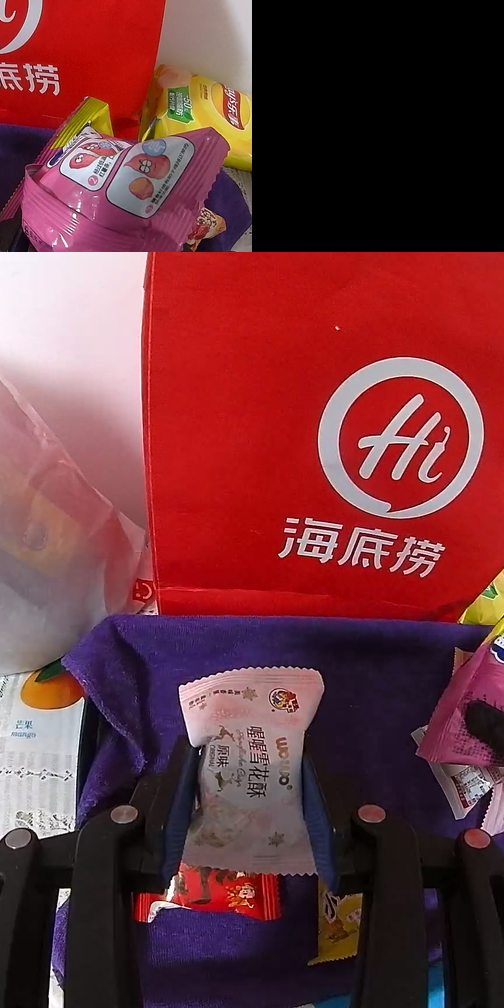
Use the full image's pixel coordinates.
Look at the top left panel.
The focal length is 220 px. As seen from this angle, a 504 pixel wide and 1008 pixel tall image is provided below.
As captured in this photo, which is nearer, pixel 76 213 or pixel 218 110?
pixel 76 213

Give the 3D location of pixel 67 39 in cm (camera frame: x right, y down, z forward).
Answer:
(-3.4, -5.6, 12.5)

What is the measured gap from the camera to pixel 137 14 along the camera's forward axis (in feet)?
0.36

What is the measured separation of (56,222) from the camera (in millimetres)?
62

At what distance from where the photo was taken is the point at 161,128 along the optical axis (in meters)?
0.20

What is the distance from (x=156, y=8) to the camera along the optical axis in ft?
0.35

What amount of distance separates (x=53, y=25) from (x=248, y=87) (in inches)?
11.39

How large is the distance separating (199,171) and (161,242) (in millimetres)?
28

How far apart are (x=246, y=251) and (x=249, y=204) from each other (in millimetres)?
53

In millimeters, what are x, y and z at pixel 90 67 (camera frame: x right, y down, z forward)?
(-22, -40, 139)

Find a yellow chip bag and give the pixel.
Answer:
(214, 123)

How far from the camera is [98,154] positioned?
7.7cm

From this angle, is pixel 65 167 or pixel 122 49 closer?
pixel 65 167

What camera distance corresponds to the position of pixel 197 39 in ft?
0.82

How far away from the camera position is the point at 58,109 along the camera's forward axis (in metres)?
0.17

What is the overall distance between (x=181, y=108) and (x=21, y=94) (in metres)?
0.15

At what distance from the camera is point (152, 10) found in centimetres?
10.9

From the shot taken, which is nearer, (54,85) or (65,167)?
(65,167)
